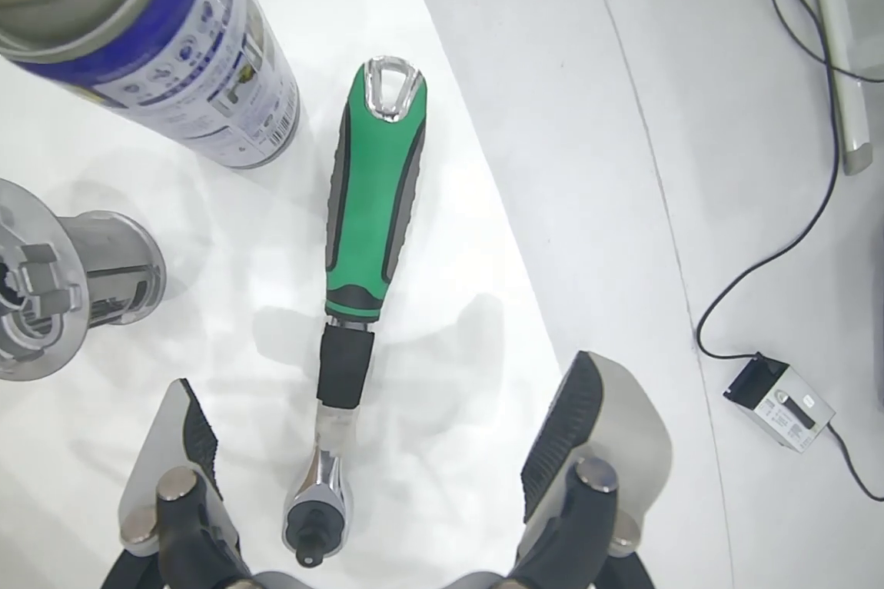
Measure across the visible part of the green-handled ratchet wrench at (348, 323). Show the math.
True size ≈ 19.1 cm
Edge pixels: (306, 566), (395, 57)
Size in pixels = sqrt((395 - 306)^2 + (566 - 57)^2) = 517 px
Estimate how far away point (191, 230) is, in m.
0.149
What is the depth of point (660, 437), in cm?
8.2
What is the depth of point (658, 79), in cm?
71.1
